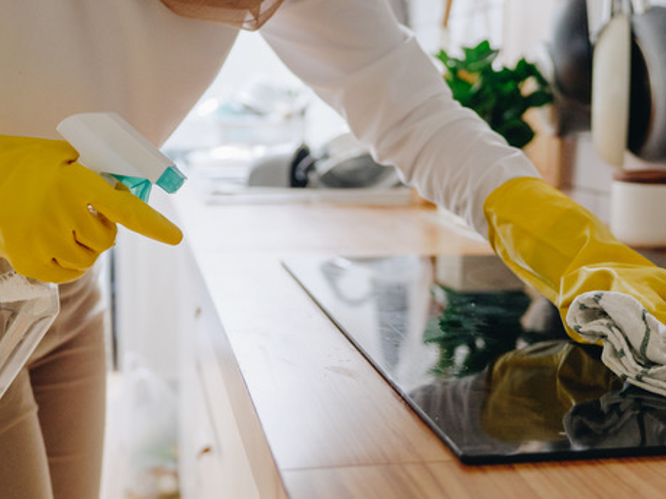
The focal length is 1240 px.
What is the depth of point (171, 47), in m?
1.178
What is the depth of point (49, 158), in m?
0.916
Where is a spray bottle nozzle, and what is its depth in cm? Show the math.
Pixel: (120, 154)
Edge pixels: (64, 119), (178, 188)
Apparent size = √((178 − 64)² + (188 − 119)²) = 133 px
Actual size ≈ 10.0 cm
Depth = focal length × actual size ÷ apparent size = 1240 × 10.0 ÷ 133 = 93.2 cm
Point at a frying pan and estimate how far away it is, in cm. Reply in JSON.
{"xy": [660, 62], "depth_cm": 160.2}
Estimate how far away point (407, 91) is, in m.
1.295
